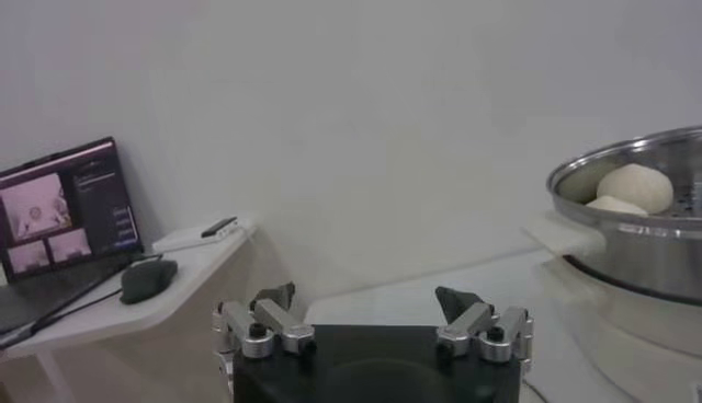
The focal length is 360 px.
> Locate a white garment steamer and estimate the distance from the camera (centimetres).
I don't see any white garment steamer in this image.
> Point to the steamer, then give the depth in centimetres.
<647, 234>, 28.7 cm
> What is the depth value of the spot at <289, 89>?
69.1 cm.
> How far away does the spot at <279, 47> sit from the point where this was shot?
67.5 cm.
